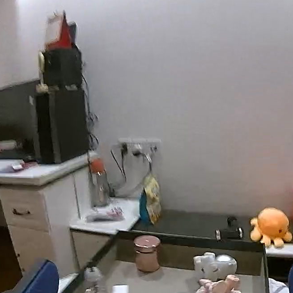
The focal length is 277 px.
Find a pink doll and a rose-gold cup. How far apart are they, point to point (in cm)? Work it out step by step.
Pink doll: pixel (219, 288), depth ≈ 29.7 cm
Rose-gold cup: pixel (146, 253), depth ≈ 46.6 cm
Difference across the image ≈ 9.7 cm
Depth difference = 46.6 - 29.7 = 16.9 cm
Total distance = sqrt(difference across the image^2 + depth difference^2) = sqrt(9.7^2 + 16.9^2) = 19.5 cm
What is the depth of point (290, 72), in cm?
116.2
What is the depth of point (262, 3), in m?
1.089
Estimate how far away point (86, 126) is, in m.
1.421
